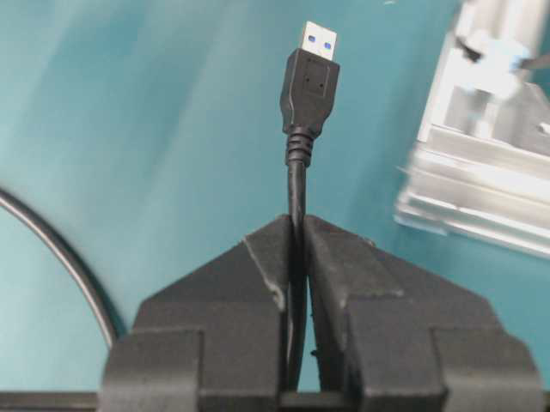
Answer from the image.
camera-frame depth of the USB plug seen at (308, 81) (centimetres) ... 16.3
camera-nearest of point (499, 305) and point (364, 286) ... point (364, 286)
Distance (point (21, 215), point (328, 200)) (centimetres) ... 12.8
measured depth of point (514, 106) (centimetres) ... 20.7
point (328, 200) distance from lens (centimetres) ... 23.1
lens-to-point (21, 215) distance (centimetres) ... 23.3
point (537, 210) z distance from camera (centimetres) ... 19.7
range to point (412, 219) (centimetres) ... 22.3
